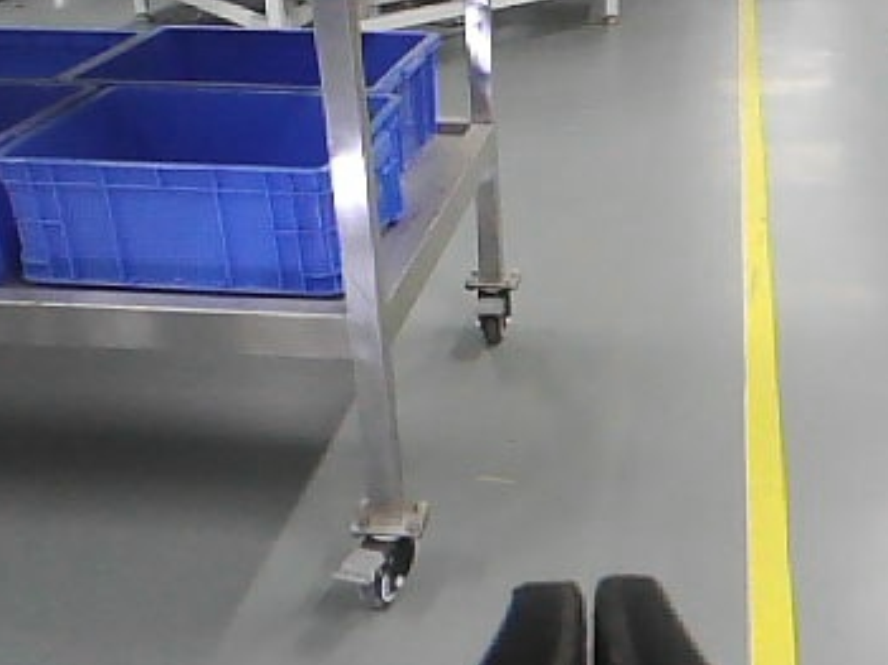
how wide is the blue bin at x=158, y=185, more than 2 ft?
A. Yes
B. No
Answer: B
